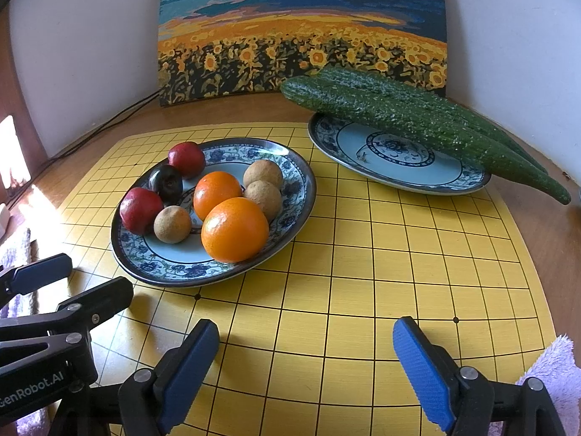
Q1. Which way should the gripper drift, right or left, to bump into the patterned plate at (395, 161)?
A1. right

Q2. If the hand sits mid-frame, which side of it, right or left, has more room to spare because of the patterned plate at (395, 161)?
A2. left

